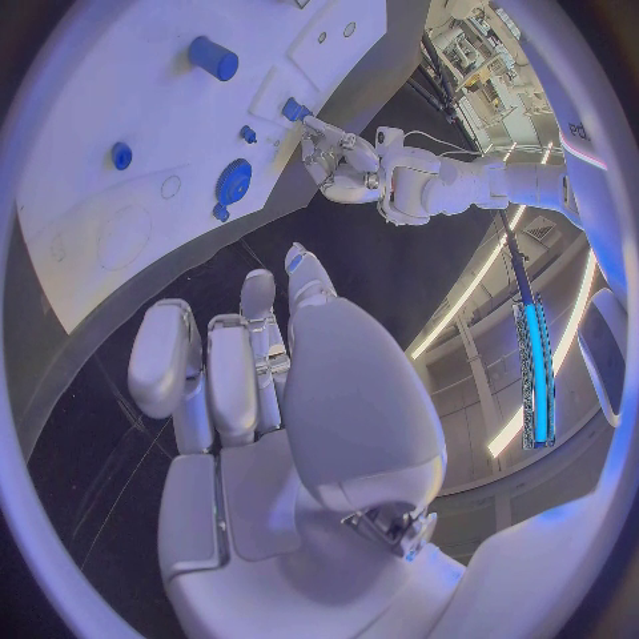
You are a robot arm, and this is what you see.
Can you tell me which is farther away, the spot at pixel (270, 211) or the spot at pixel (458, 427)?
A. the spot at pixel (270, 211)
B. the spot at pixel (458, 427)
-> B. the spot at pixel (458, 427)
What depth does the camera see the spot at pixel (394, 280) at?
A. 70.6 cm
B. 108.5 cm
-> B. 108.5 cm
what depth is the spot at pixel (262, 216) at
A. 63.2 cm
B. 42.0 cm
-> B. 42.0 cm
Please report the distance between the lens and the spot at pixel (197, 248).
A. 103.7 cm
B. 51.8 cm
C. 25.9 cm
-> C. 25.9 cm
